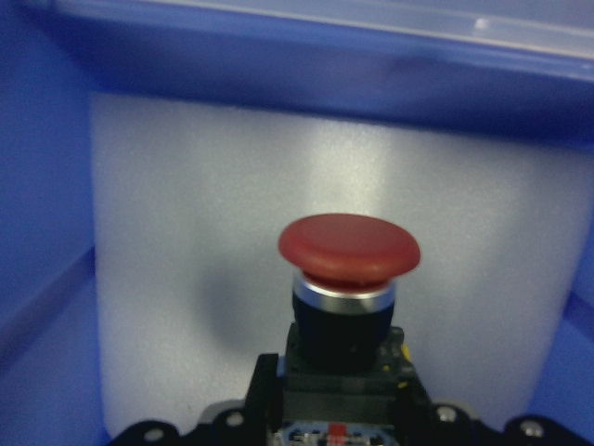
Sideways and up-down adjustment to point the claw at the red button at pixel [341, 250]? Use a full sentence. Lining up the fingers on the red button at pixel [341, 250] means moving them 0.1 centimeters to the right and 5.2 centimeters up.
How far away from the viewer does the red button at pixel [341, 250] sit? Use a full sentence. The depth of the red button at pixel [341, 250] is 13.1 centimeters.
